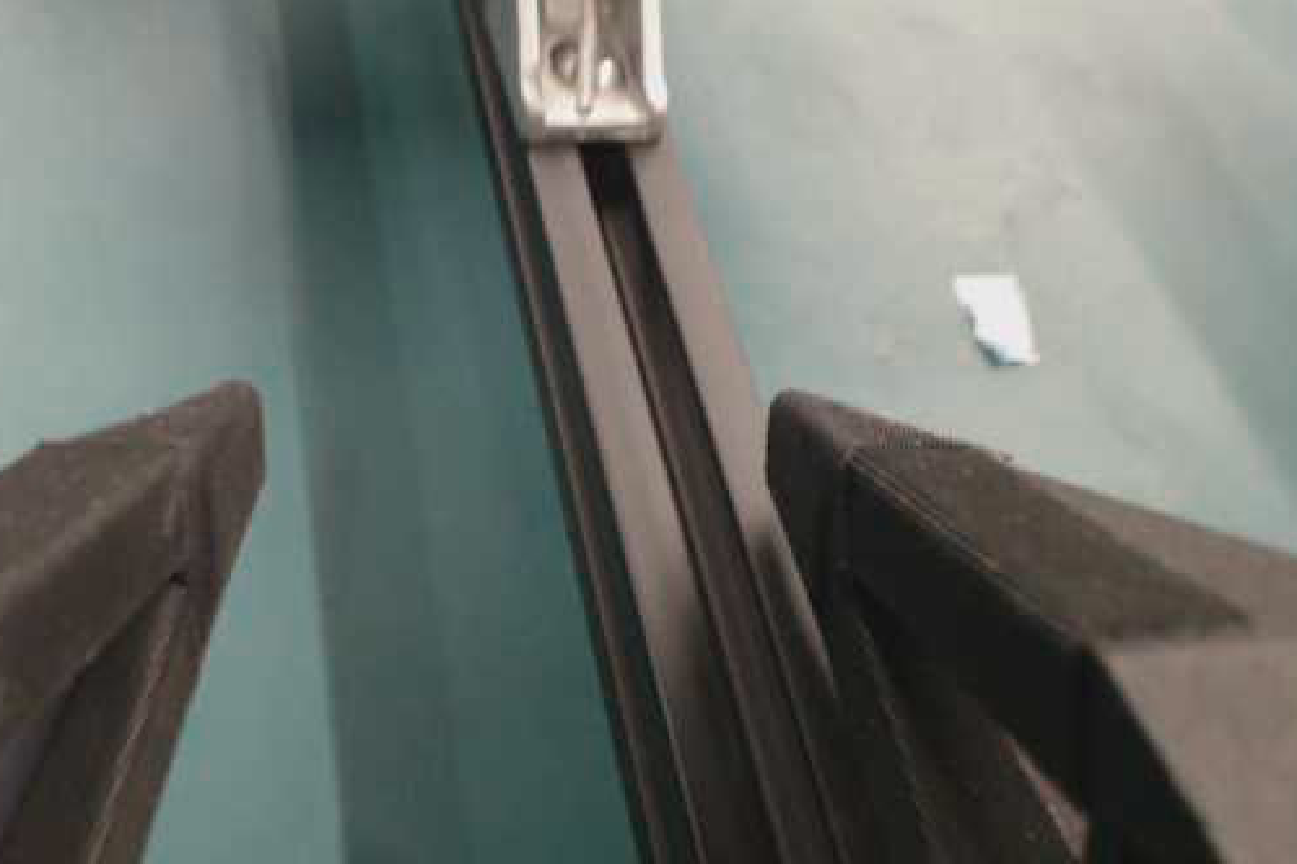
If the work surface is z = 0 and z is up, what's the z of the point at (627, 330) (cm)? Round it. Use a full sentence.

The point at (627, 330) is 3 cm above the work surface.

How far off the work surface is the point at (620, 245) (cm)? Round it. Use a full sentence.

Measured up from the work surface, the point at (620, 245) is at 3 cm.

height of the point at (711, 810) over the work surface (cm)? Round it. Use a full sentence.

Relative to the work surface, the height of the point at (711, 810) is 4 cm.

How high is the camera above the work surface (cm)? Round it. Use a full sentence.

The camera is 17 cm above the work surface.

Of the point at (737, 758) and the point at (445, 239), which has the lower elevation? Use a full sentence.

The one that's lower is the point at (445, 239).

